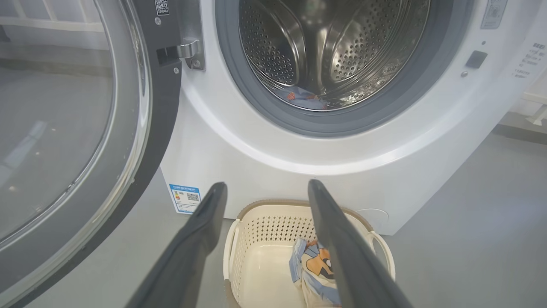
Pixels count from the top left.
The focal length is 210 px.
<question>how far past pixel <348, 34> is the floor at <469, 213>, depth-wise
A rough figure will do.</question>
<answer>The gap is 4 in.</answer>
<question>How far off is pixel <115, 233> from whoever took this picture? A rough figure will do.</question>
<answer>It's about 19 in away.</answer>
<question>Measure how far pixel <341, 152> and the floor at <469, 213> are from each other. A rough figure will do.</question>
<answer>Looks like 24 in.</answer>
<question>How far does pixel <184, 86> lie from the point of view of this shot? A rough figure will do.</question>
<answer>About 12 in from the camera.</answer>
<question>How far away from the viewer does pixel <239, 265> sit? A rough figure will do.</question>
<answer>About 16 in from the camera.</answer>
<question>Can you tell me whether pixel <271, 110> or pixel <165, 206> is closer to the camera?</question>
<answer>Pixel <271, 110> is closer.</answer>
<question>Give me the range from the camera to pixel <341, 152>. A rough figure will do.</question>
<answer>Looks like 16 in.</answer>
